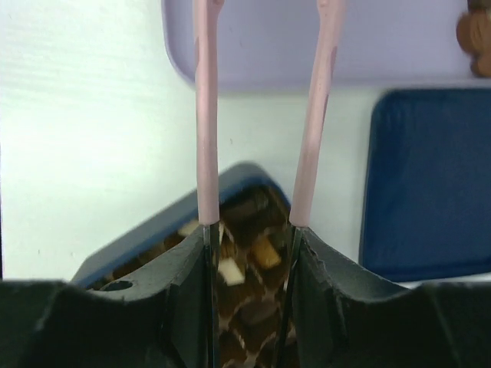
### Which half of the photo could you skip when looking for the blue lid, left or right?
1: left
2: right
1

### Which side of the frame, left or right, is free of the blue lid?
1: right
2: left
2

